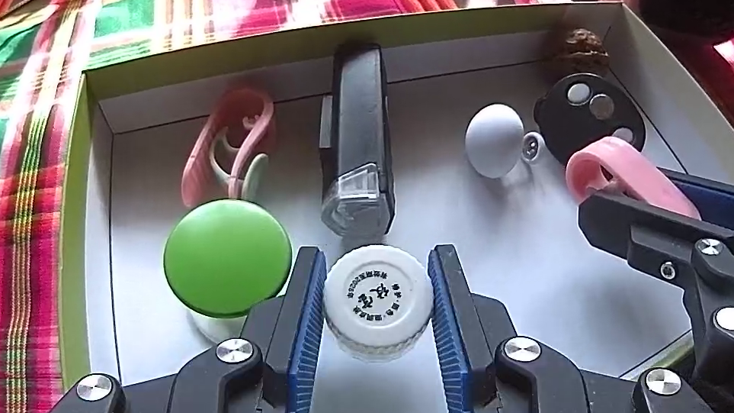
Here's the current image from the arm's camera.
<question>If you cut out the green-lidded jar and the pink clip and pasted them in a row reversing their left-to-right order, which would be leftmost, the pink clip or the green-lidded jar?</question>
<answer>the pink clip</answer>
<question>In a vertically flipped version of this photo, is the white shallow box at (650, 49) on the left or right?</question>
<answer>right</answer>
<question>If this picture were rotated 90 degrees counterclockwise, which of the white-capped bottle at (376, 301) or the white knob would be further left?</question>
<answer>the white knob</answer>
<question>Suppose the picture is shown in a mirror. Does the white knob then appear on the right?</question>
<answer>no</answer>
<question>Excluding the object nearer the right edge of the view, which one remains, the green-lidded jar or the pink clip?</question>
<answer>the green-lidded jar</answer>
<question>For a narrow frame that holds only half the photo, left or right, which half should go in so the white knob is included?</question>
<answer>right</answer>
